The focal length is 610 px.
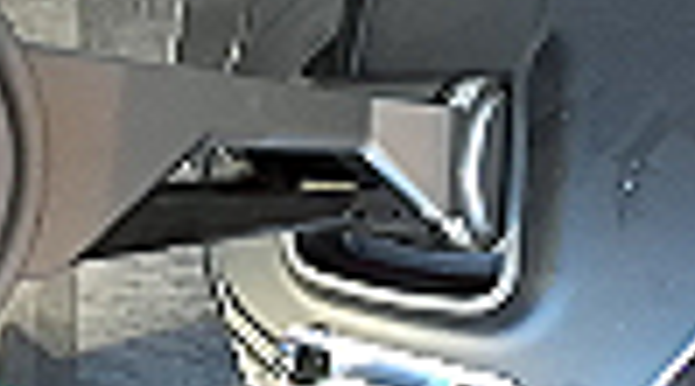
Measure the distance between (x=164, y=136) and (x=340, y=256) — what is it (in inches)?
13.93

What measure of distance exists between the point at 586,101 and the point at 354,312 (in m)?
0.255

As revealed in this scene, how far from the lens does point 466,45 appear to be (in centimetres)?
52.5

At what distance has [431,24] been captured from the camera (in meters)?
0.548

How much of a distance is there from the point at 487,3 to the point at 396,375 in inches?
12.79

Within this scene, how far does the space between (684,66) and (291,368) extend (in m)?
0.403

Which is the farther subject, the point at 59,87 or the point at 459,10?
the point at 459,10

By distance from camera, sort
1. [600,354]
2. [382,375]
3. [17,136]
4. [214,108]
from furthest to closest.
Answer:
[382,375] > [600,354] > [214,108] > [17,136]

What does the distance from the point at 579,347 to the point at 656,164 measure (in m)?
0.139

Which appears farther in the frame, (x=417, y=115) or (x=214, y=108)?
(x=417, y=115)

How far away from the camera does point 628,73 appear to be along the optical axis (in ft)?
1.395

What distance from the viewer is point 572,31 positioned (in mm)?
450

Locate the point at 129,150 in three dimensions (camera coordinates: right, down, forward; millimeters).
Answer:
(-77, -15, 220)

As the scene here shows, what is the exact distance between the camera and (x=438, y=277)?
52.6cm

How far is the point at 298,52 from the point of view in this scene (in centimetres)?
59.6

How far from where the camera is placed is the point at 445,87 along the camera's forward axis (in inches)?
16.67

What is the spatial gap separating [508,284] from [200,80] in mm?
285

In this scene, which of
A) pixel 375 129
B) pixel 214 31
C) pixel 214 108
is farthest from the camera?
pixel 214 31

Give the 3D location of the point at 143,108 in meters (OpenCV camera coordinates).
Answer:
(-0.073, -0.030, 0.223)

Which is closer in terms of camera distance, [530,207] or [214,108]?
[214,108]

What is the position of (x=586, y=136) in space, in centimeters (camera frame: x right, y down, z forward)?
(17.5, -4.1, 43.8)

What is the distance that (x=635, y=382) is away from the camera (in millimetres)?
410

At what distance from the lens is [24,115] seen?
0.601ft
